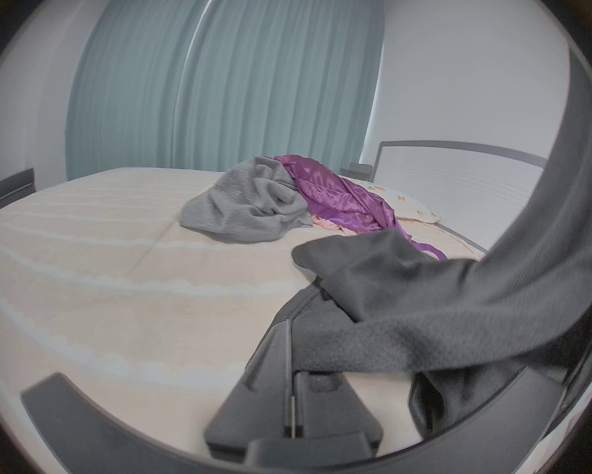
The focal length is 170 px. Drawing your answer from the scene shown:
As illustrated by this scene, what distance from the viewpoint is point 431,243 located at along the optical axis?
0.430 m

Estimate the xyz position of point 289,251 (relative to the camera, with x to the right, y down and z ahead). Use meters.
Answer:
(-0.009, 0.019, 0.231)

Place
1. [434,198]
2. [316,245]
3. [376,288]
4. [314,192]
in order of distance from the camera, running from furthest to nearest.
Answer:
[434,198] → [314,192] → [316,245] → [376,288]

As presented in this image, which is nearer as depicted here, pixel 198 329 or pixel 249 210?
pixel 198 329

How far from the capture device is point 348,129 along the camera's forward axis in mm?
1384

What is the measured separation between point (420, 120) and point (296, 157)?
105.9 cm

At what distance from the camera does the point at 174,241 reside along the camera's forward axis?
19.0 cm

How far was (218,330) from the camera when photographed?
0.105m

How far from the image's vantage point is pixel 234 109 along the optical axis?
112.7 centimetres

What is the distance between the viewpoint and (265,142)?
1.293 metres

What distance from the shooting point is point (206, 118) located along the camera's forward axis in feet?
3.642

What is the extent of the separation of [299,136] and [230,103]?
63.7 centimetres

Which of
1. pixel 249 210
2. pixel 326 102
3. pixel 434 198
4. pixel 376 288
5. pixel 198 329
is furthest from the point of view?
pixel 326 102

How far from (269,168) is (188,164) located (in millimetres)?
1396

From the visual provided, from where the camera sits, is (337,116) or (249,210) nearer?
(249,210)

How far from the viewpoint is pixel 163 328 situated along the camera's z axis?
9.1cm

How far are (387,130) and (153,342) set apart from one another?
1597 millimetres

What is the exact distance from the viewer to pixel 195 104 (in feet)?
3.388

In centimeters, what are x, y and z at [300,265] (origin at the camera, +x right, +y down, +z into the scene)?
(0.5, 3.3, 19.3)

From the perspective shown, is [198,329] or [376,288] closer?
[198,329]

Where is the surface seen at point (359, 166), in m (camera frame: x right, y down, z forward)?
(0.574, -0.638, 1.410)

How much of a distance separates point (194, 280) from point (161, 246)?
8.3cm

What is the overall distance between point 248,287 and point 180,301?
0.201ft
